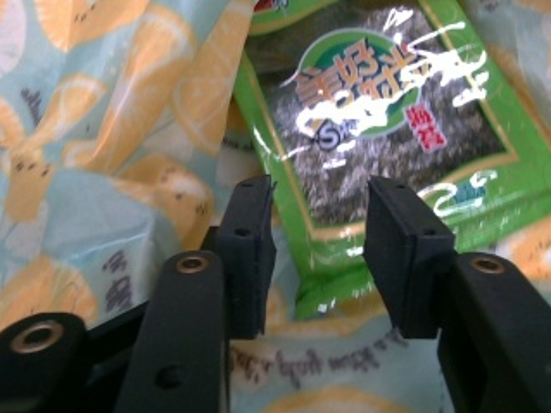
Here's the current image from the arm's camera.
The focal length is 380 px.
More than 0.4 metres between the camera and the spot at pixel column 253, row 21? no
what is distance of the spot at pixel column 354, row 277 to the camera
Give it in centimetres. 13.3
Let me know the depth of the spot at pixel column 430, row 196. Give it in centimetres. 13.7
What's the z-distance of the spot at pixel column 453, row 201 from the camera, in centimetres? 13.6
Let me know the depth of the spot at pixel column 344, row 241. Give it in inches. 5.3
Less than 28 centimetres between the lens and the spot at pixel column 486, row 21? yes
